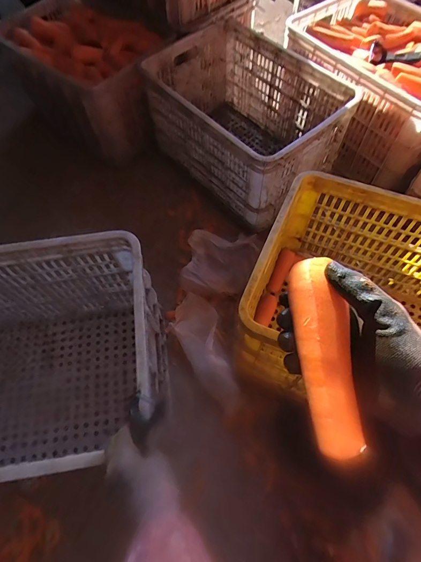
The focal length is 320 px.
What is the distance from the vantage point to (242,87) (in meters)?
1.063

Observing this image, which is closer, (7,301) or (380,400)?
(380,400)

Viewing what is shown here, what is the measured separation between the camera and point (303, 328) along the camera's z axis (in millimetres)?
252

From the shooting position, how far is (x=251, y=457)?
0.637m

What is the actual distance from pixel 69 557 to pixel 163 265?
61.7 centimetres

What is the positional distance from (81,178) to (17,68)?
13.61 inches

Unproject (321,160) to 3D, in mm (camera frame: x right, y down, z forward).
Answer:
(299, -323, 868)

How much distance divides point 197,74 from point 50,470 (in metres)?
1.091

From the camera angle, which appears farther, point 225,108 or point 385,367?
point 225,108

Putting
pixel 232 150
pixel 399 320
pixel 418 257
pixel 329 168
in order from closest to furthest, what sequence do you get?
pixel 399 320 < pixel 418 257 < pixel 232 150 < pixel 329 168

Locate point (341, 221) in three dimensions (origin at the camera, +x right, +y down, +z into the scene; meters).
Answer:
(0.273, -0.124, 0.671)

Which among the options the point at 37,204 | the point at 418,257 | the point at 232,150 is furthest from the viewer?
the point at 37,204

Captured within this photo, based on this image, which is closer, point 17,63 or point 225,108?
point 17,63

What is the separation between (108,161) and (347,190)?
0.745m

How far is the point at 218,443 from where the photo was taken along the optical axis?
0.651m

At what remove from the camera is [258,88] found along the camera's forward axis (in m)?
1.011

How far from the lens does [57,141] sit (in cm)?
105.8

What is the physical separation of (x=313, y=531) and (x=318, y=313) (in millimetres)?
533

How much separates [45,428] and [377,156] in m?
1.048

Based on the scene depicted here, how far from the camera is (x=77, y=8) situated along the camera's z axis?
1.087 metres

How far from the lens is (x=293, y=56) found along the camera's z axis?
2.809ft

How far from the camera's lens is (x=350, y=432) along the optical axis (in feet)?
0.778

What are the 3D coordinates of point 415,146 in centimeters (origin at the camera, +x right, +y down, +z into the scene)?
(51.9, -34.1, 81.8)
